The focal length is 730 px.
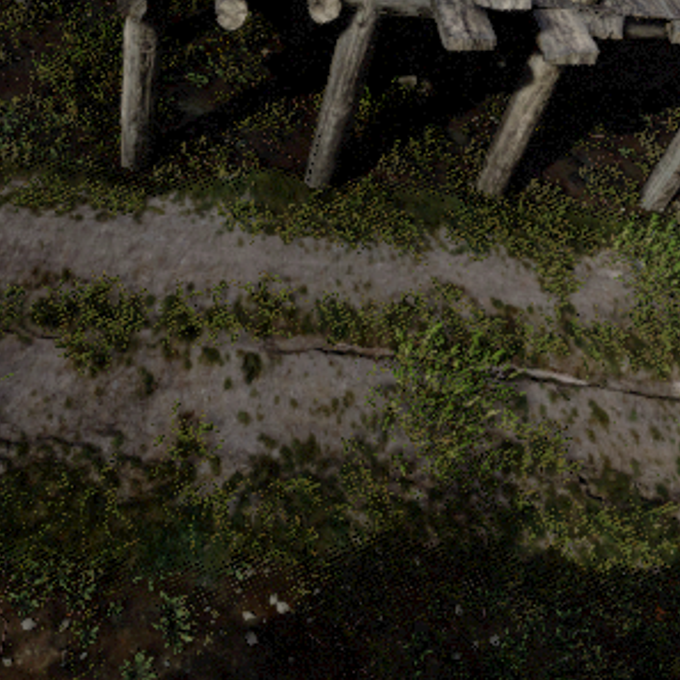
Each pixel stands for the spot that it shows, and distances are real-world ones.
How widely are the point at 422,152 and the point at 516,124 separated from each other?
1.48 metres

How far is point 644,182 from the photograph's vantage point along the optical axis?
1093 centimetres

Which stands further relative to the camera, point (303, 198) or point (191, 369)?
point (303, 198)

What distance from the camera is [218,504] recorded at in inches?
269

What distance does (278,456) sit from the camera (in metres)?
7.20

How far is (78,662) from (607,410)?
5.93 metres

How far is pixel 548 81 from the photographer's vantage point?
8.76 metres

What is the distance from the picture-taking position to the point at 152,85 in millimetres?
8264

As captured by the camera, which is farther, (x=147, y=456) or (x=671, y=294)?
(x=671, y=294)

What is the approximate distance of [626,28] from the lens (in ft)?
27.4

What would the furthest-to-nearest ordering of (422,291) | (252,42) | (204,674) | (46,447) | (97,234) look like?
(252,42) > (422,291) > (97,234) > (46,447) > (204,674)

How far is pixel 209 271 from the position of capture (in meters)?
8.27

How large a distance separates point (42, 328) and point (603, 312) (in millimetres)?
6478

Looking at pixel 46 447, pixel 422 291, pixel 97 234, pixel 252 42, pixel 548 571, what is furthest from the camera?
pixel 252 42

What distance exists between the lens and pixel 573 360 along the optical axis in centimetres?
869

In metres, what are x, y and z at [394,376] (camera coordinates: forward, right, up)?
(7.55, 0.52, -0.36)

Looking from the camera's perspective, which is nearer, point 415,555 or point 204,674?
point 204,674

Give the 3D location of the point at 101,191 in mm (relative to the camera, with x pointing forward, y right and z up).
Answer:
(8665, -2946, 1835)

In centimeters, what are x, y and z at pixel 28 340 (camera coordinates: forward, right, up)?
(736, -329, 0)

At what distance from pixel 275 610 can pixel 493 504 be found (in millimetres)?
2330

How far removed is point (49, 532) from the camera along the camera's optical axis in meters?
6.46

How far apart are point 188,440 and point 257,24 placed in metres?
7.30

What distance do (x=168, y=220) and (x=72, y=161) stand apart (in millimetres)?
1675
